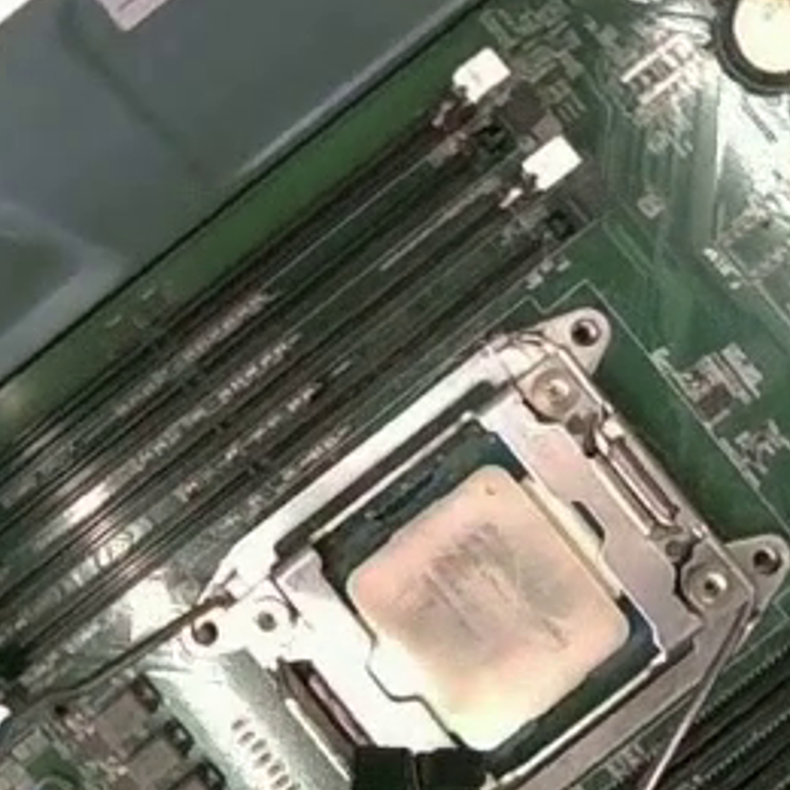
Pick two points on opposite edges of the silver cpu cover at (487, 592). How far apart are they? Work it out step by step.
Real span ≈ 7.5 cm
Edge pixels: (365, 439), (611, 748)
Span in pixels = √((611 - 365)² + (748 - 439)²) = 395 px
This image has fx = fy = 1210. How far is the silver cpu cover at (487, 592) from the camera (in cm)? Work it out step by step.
Distance = focal length × real span / span in pixels = 1210 × 7.5 / 395 = 23.0 cm
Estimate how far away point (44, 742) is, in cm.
23.6
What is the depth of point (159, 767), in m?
0.228
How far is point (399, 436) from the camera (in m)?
0.233
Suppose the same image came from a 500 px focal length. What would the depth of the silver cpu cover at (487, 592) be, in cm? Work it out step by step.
Distance = focal length × real span / span in pixels = 500 × 7.5 / 395 = 9.5 cm
